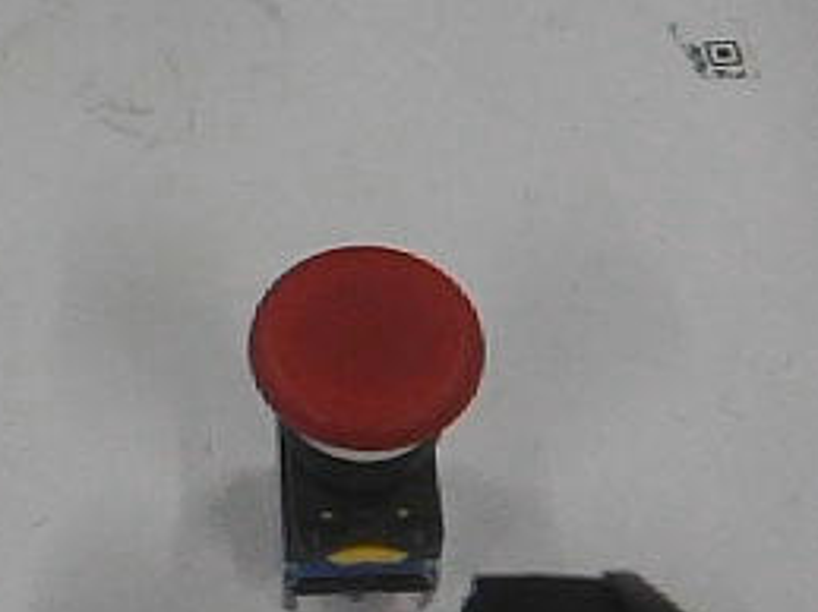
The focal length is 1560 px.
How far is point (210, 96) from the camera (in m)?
0.379
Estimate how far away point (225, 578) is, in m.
0.313
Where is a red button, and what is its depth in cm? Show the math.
Location: (364, 342)
Opposite edges: (251, 348), (481, 348)
Span in the image = 481 − 251 = 230 px
Physical span ≈ 3.7 cm
Depth = focal length × physical span ÷ span in the image = 1560 × 3.7 ÷ 230 = 25.1 cm
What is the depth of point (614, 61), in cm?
38.3
